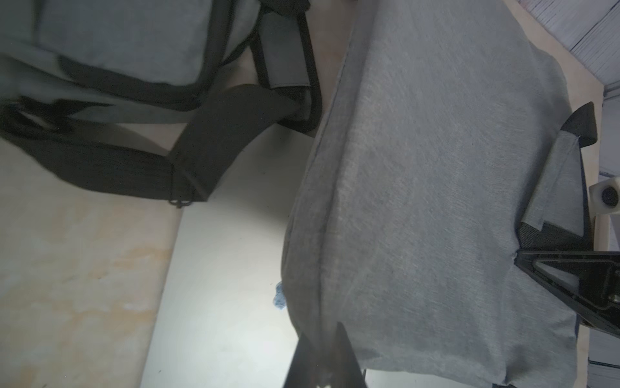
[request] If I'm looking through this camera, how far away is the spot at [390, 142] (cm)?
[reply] Somewhere near 11.8 cm.
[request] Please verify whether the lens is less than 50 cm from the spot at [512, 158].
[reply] Yes.
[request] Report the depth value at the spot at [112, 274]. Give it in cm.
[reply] That's 16.8 cm.
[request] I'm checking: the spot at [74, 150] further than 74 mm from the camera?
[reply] Yes.
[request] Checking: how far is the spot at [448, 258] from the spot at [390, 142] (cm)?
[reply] 8.6 cm
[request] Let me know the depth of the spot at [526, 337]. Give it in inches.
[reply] Roughly 7.1 in.
